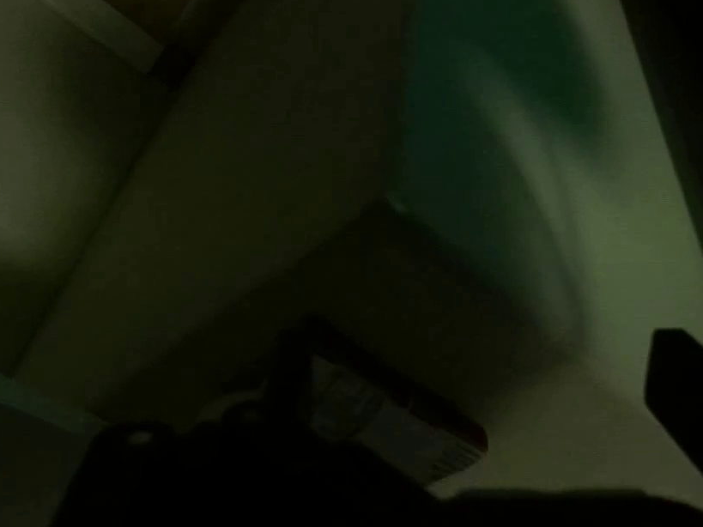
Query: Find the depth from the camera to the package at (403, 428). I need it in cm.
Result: 26.7 cm.
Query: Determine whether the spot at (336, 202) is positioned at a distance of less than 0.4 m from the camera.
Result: Yes.
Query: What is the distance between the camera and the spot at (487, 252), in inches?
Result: 8.7 in.
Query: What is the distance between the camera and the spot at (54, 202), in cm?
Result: 85.7 cm.
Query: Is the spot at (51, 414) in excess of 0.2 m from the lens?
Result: Yes.
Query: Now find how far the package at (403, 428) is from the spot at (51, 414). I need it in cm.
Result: 17.4 cm.
